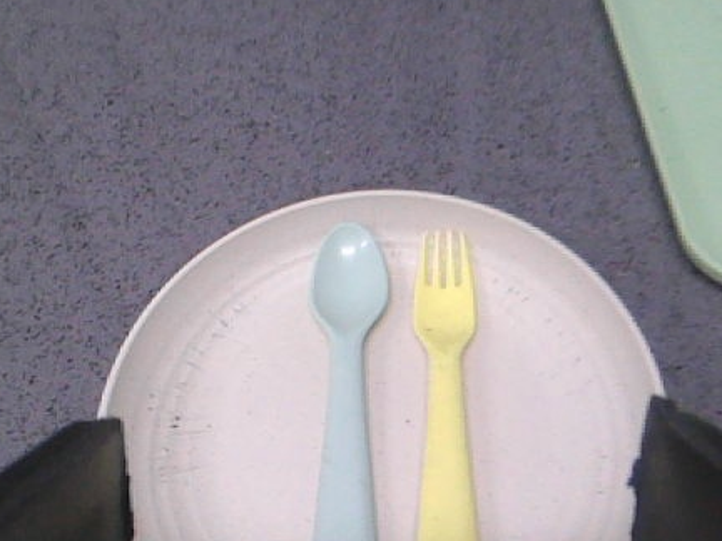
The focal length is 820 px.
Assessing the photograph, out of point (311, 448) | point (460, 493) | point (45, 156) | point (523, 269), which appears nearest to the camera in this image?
point (460, 493)

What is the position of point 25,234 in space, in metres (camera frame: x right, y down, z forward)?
(-0.155, -0.017, 0.385)

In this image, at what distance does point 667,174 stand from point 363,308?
0.145m

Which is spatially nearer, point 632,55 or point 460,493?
point 460,493

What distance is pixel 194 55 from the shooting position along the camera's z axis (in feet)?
1.480

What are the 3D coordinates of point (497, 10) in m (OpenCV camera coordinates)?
(0.075, -0.142, 0.450)

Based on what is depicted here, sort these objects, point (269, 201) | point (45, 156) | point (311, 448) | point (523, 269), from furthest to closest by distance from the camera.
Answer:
1. point (45, 156)
2. point (269, 201)
3. point (523, 269)
4. point (311, 448)

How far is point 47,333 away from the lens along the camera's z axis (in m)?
0.351

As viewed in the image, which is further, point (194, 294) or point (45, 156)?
point (45, 156)

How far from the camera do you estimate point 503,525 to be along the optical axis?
0.287 metres

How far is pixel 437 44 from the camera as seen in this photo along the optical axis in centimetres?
43.9

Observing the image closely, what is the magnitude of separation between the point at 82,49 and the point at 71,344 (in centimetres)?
19.6

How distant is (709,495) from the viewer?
91 mm

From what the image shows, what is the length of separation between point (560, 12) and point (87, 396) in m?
0.310

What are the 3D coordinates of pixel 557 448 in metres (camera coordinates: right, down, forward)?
(0.072, 0.065, 0.300)

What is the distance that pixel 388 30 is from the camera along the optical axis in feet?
1.473

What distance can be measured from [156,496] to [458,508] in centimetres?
10.7

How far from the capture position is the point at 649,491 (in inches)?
4.12

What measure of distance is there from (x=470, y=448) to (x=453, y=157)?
0.149 metres

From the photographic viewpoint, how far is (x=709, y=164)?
369mm

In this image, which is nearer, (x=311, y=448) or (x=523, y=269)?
(x=311, y=448)

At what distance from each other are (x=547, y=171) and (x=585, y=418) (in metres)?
0.127

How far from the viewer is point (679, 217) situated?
340 mm
